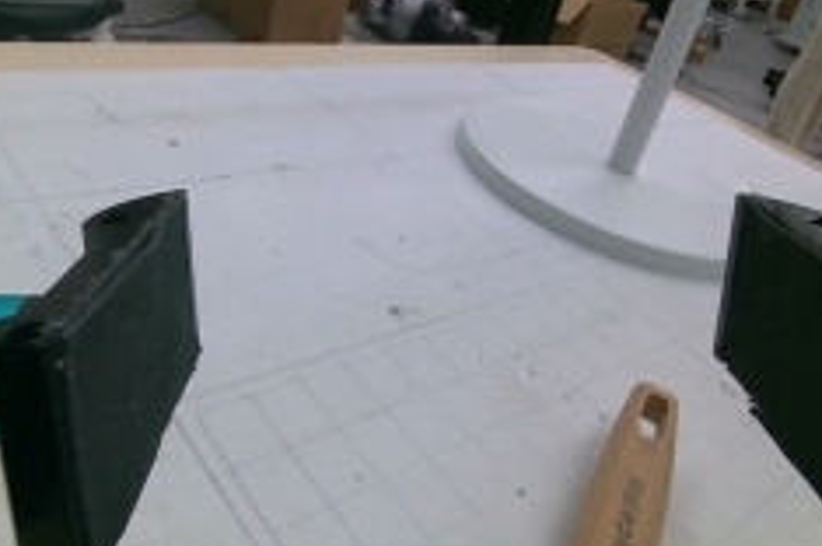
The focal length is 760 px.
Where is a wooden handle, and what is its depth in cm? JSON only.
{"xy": [624, 509], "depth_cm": 21.3}
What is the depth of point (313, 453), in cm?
23.3
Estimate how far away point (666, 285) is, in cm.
38.4
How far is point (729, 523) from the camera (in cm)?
25.0
